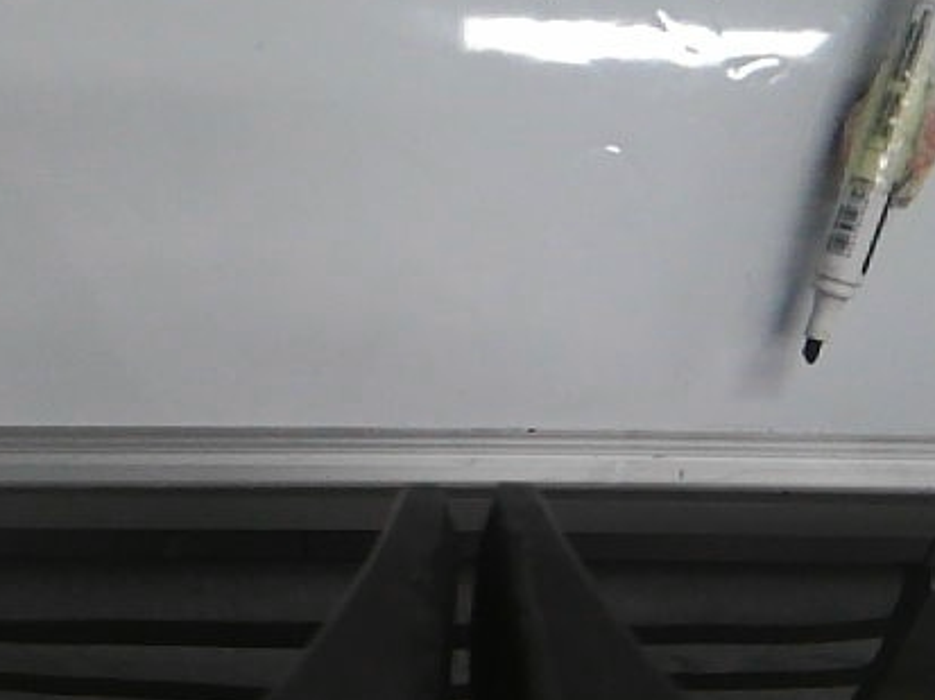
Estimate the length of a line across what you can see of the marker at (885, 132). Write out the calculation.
True span ≈ 1.9 cm
Endpoints: (850, 120), (916, 144)
Span in the image = √((916 − 850)² + (144 − 120)²) = 70 px
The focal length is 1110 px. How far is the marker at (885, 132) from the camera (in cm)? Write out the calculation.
Depth = focal length × true span / span in the image = 1110 × 1.9 / 70 = 30.1 cm
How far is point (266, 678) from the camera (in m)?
0.470
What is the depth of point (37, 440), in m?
0.345
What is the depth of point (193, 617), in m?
0.438
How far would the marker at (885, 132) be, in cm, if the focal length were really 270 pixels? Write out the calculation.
Depth = focal length × true span / span in the image = 270 × 1.9 / 70 = 7.3 cm
